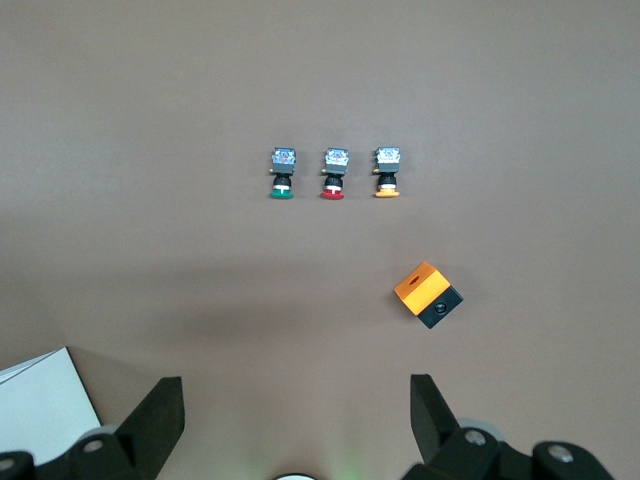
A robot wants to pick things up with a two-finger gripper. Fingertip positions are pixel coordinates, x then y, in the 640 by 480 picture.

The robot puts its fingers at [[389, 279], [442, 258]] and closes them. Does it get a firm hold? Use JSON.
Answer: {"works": false, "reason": "slips"}

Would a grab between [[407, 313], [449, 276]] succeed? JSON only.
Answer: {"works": true}

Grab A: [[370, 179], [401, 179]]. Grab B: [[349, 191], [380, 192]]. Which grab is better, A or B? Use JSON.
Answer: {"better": "A", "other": "finger_hits_object"}

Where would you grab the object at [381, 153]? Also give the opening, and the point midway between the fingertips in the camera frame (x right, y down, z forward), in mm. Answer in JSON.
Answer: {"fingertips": [[369, 172], [402, 172]], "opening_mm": 53, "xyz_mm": [104, -113, 633]}

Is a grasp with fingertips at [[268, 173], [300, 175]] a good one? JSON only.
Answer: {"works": true}

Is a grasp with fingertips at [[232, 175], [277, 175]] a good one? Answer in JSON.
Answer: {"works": false, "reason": "finger_hits_object"}

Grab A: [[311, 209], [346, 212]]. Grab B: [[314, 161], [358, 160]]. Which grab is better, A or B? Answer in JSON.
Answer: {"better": "B", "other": "misses"}

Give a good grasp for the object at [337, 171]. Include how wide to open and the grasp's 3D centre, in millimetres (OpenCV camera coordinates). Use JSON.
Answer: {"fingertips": [[315, 172], [351, 176]], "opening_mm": 59, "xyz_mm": [18, -110, 634]}

